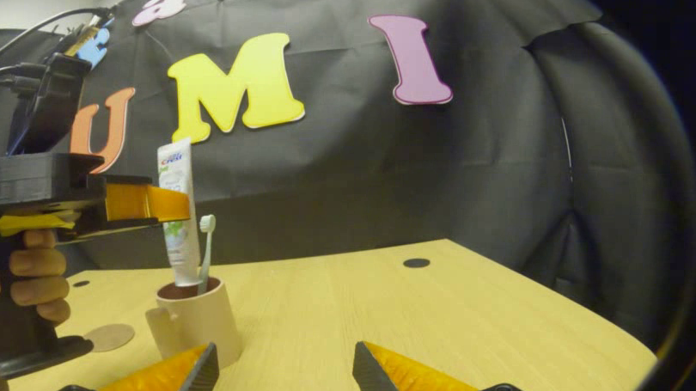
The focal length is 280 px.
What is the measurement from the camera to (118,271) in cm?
57.1

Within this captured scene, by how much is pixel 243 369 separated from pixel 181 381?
7.32 inches

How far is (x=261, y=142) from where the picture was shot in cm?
61.2

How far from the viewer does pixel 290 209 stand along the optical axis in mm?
630

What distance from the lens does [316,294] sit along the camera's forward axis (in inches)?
16.73

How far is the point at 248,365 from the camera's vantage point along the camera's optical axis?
8.91 inches

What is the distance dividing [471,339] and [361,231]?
43.3 centimetres

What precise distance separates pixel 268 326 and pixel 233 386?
0.133m

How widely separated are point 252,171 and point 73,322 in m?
0.543

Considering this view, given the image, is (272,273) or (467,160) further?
(467,160)

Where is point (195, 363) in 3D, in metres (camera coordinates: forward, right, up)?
(0.094, -0.070, -0.092)

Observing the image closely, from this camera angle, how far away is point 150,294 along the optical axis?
41.3 cm

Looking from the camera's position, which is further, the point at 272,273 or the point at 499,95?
the point at 499,95

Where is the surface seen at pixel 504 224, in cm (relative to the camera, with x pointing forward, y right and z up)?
(66.0, 43.5, -7.1)

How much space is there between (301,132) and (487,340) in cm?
57.4

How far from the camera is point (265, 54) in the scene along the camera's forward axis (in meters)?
0.618

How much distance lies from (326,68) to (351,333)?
63.6 cm

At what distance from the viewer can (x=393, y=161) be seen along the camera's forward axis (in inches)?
25.04

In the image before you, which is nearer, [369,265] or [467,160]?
[369,265]

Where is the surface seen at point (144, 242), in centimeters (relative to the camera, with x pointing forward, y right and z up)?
(58.6, -54.4, -13.3)

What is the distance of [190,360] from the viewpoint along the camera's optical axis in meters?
0.097
